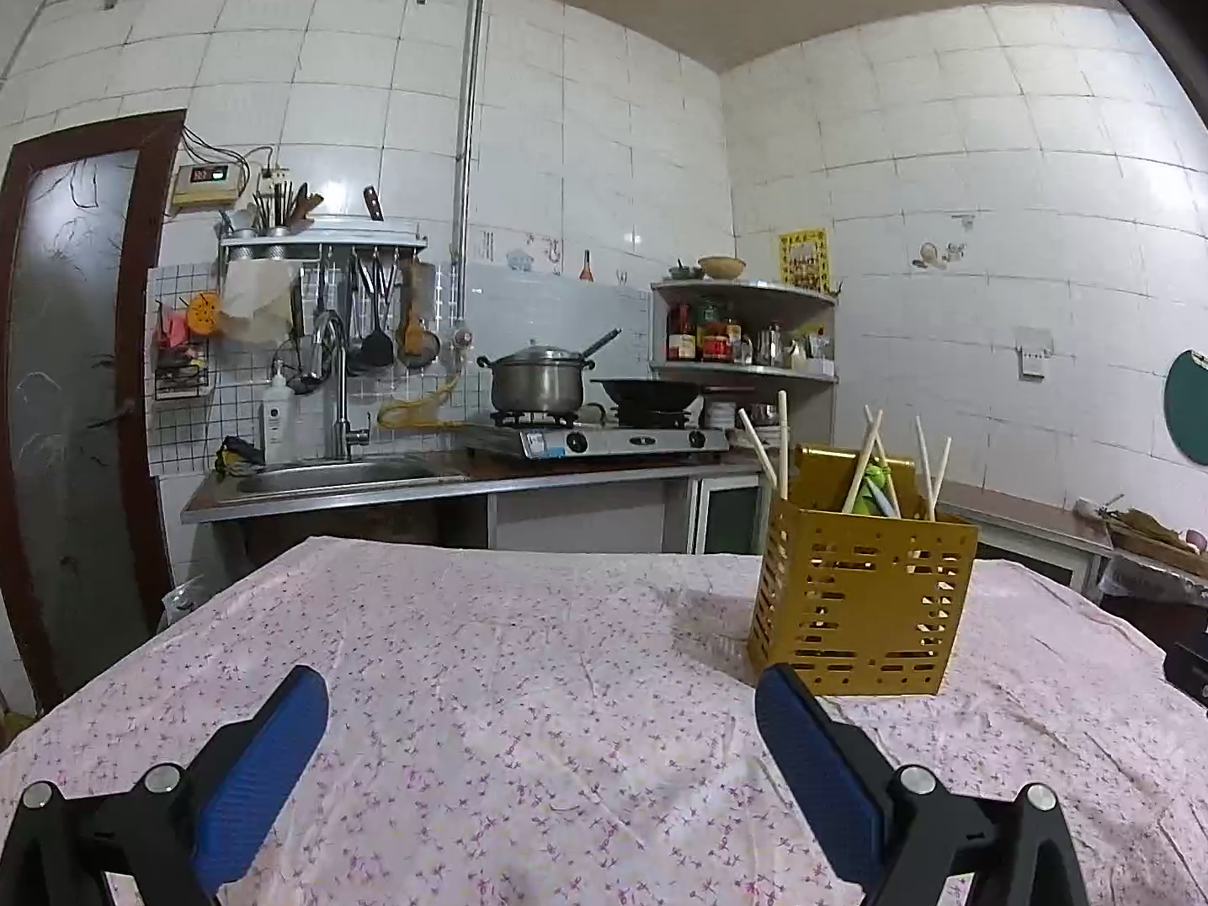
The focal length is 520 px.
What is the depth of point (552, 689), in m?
0.326
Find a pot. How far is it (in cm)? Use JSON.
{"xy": [539, 380], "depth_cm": 127.3}
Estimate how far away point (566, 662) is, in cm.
35.9
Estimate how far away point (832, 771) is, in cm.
7.2
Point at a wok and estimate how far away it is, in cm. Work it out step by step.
Pixel: (647, 392)
Edge pixels: (606, 392), (694, 398)
Apparent size = √((694 - 606)² + (398 - 392)²) = 88 px
True size ≈ 27.0 cm
Distance = focal length · true size / apparent size = 520 · 27.0 / 88 = 159.5 cm
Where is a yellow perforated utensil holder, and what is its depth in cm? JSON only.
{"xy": [864, 599], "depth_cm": 29.1}
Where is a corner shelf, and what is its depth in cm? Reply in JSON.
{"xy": [745, 327], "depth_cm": 186.0}
